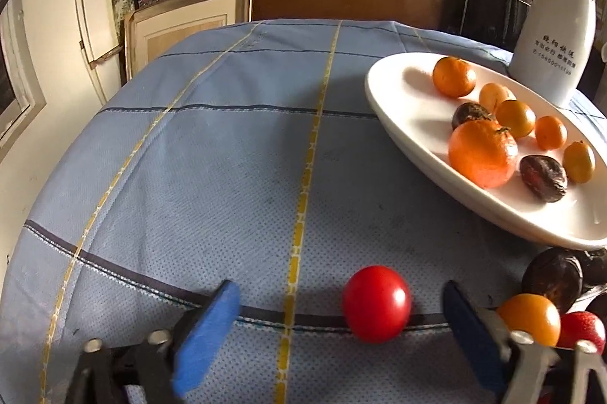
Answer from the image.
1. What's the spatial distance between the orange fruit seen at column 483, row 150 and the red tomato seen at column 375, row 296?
Approximately 10.2 cm.
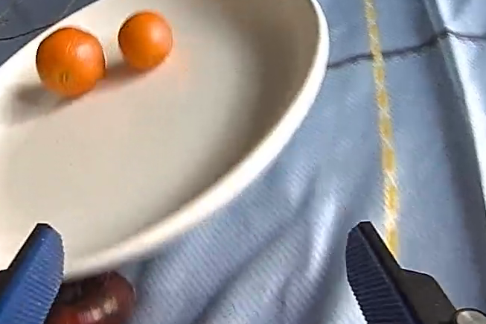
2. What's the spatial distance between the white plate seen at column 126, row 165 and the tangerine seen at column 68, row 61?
Approximately 9.1 cm.
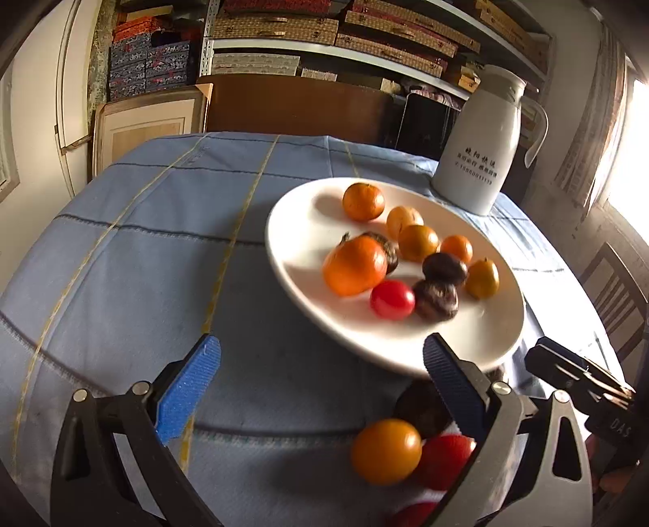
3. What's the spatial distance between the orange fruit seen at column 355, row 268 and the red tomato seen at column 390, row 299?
Approximately 3.3 cm.
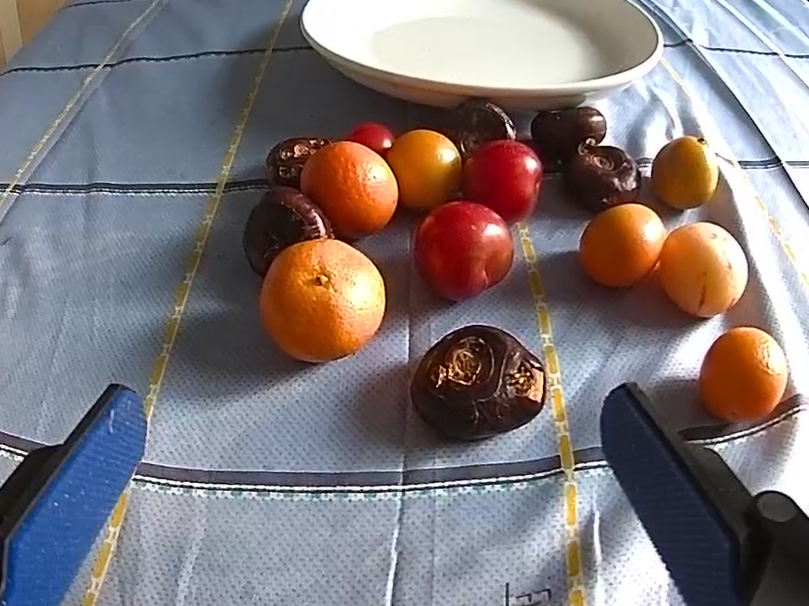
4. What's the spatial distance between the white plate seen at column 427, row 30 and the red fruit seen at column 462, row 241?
Approximately 25.6 cm.
